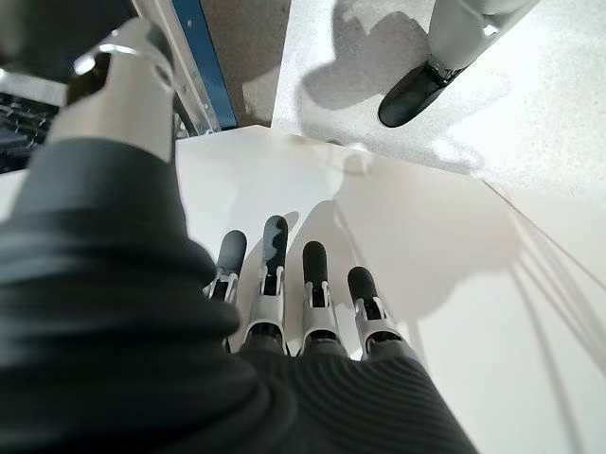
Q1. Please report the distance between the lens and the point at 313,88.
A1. 64.0 cm.

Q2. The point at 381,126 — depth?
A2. 61.2 cm.

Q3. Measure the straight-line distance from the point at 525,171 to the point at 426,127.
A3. 20.2 cm.

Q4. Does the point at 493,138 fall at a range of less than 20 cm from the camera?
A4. No.

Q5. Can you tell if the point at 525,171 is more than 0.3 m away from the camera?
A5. Yes.

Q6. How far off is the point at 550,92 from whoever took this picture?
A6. 47.5 cm.

